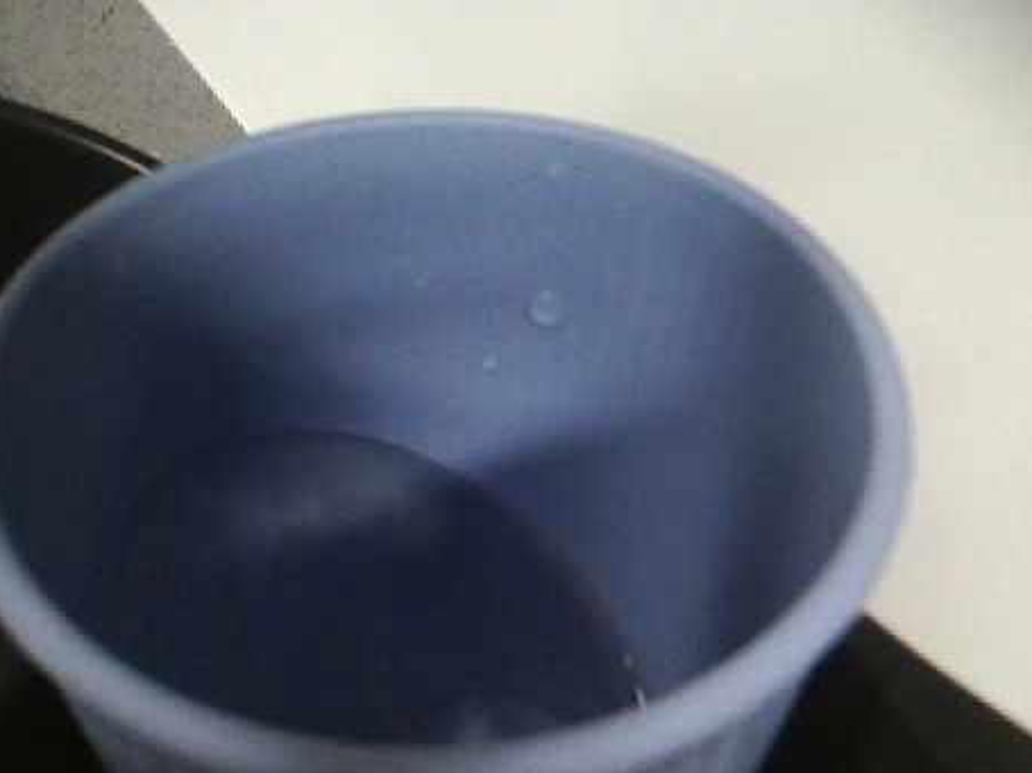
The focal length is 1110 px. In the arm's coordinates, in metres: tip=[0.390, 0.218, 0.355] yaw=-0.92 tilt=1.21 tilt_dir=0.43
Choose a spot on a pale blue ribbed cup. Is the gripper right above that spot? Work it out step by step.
Pale blue ribbed cup: at (432, 497)
Going straight down, the gripper lands at: (338, 761)
Gap right in the image ≈ 0.004 m
Gap up in the image ≈ 0.030 m
Image right, in the arm's axes = (cos(yaw), sin(yaw)) = (cos(-0.92), sin(-0.92)) = (0.606, -0.796)
Image up, in the arm's axes = (-sin(yaw), cos(yaw)) = (0.796, 0.606)
Move = gap right × image right + gap up × image up = 0.004 × (0.606, -0.796) + 0.030 × (0.796, 0.606) = (0.026, 0.015) m
Goal = tip + move = (0.390, 0.218) + (0.026, 0.015) = (0.416, 0.233) m
Length of the move = √(0.026² + 0.015²) = 0.030 m
Lined up (within 0.02 m)? 0.030 ≥ 0.02, so no
